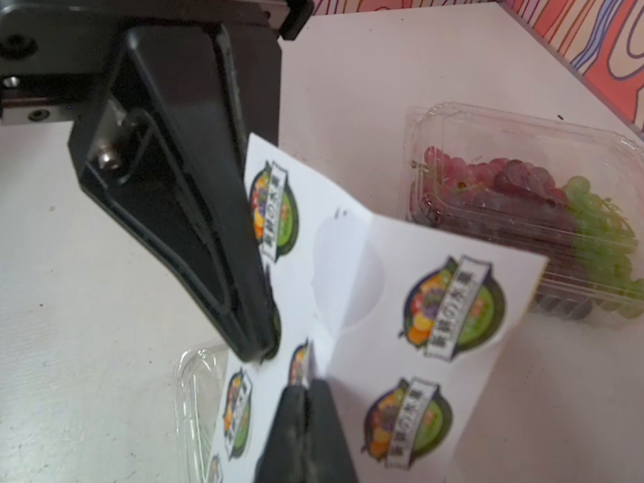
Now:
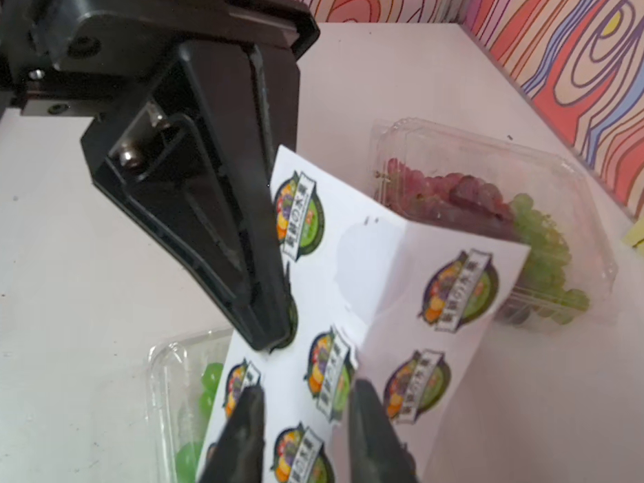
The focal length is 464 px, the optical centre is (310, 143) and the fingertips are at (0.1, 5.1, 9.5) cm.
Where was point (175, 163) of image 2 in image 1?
[157, 162]
